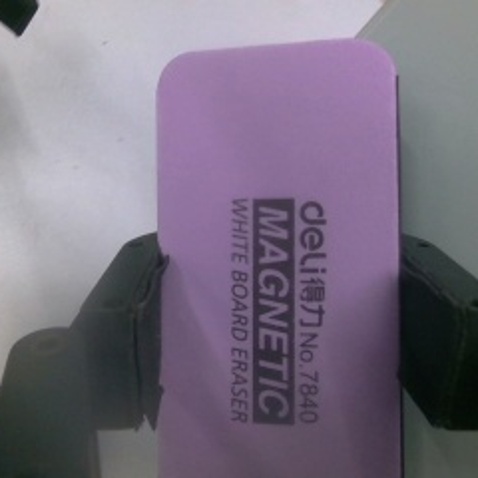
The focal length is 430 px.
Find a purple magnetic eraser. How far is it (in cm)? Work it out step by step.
Pixel: (279, 208)
Opposite edges: (170, 258), (397, 258)
Size in the image = 397 - 170 = 227 px
Real size ≈ 4.6 cm
Depth = focal length · real size / size in the image = 430 · 4.6 / 227 = 8.7 cm
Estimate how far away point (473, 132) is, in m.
0.104
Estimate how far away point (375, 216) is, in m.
0.086
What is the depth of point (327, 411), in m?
0.087
